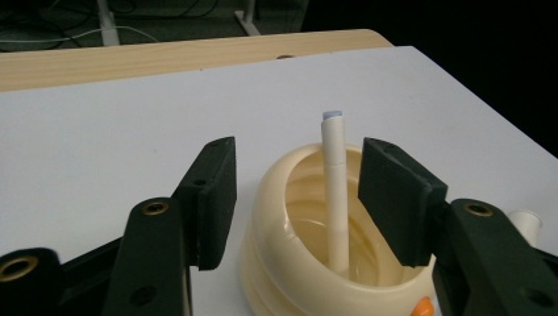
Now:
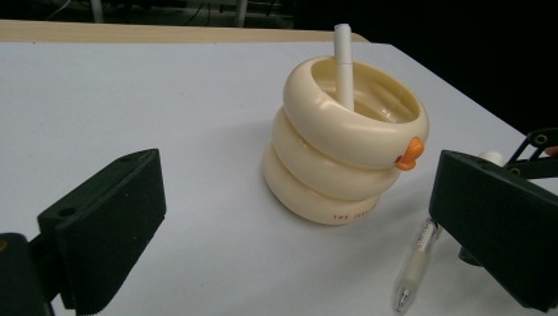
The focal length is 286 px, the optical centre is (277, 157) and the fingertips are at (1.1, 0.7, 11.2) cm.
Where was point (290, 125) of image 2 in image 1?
[258, 260]
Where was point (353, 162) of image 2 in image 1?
out of view
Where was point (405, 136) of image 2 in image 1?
[403, 303]
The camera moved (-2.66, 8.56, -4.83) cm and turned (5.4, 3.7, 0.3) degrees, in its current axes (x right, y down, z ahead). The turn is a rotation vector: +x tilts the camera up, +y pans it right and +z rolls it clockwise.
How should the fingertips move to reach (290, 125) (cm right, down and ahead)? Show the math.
Match in image 1: (258, 260)
Lens distortion: small
Corrected for the turn = (258, 260) rotated by (-5.4, -3.7, -0.3) degrees = (239, 293)
Shift in y = 293 − 125 = 168 px
Pixels from centre = 293 − 157 = 136 px
Depth = (focal length × move down − pixels from centre × move ahead) / shift = (286 × 8.56 − 136 × (-4.83)) / 168 = (2448.16 − (-656.88)) / 168 = 3105.04 / 168 = 18.5 cm
Right of the camera = (x − centre x) × depth / focal length = (290 − 277) × 18.5 / 286 = 0.8 cm
Down from the camera = (y − centre y) × depth / focal length = (125 − 157) × 18.5 / 286 = -2.1 cm
From the fingertips = (right, down, depth) − fingertips = (0.8, -2.1, 18.5) − (1.1, 0.7, 11.2) = (-0.3, -2.8, 7.3) cm
Is that point where the fingertips would close? no
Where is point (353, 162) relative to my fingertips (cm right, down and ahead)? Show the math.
Match in image 1: out of view, so can't triangulate
Depth by eye ≈ 17.3 cm
Right of the camera = (x − centre x) × depth / focal length = (353 − 277) × 17.3 / 286 = 4.6 cm
Down from the camera = (y − centre y) × depth / focal length = (162 − 157) × 17.3 / 286 = 0.3 cm
From the fingertips = (right, down, depth) − fingertips = (4.6, 0.3, 17.3) − (1.1, 0.7, 11.2) = (3.5, -0.4, 6.1) cm
Is that point where the fingertips would close? no
